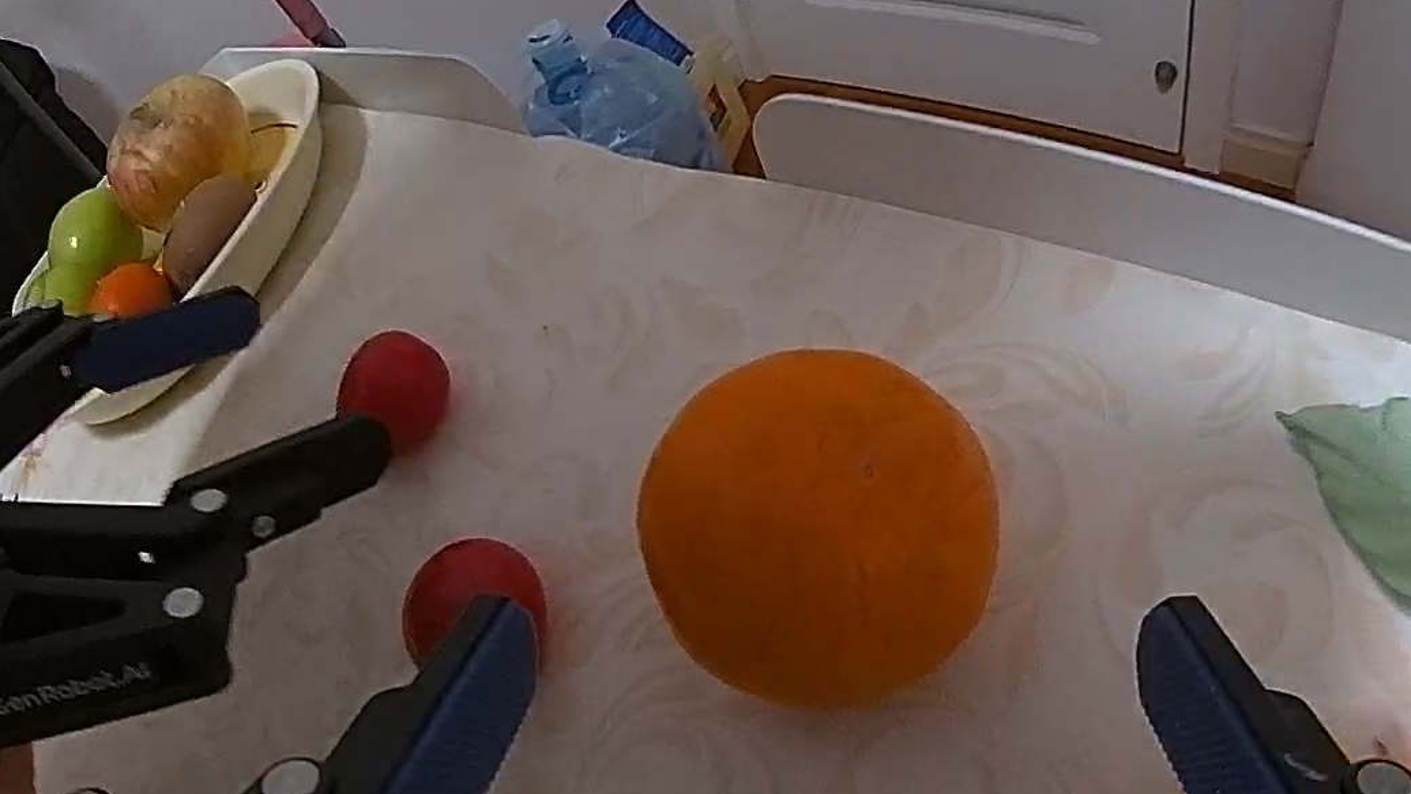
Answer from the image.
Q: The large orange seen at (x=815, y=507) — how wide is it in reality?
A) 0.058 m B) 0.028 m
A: A
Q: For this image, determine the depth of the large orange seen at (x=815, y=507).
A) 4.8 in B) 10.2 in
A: A
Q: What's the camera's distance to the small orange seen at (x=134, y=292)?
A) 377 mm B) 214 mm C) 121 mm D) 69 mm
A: B
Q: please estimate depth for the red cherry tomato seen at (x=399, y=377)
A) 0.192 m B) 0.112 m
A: A
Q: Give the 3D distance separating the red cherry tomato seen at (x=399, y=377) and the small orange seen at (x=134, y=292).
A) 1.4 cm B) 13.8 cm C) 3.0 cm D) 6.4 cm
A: B
